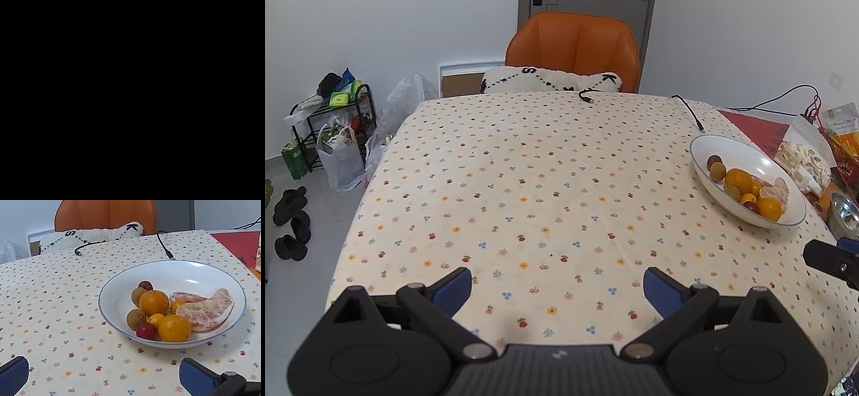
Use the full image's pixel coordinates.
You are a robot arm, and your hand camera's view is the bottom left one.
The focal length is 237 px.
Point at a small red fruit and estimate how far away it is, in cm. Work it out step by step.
Location: (145, 331)
Edge pixels: (136, 329), (157, 332)
Span in pixels = sqrt((157 - 136)^2 + (332 - 329)^2) = 21 px
Physical span ≈ 2.5 cm
Distance from the camera = focal length * physical span / span in pixels = 237 * 2.5 / 21 = 28.2 cm
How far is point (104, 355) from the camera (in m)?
0.29
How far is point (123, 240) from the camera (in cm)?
64.3
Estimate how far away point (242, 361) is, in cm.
24.0
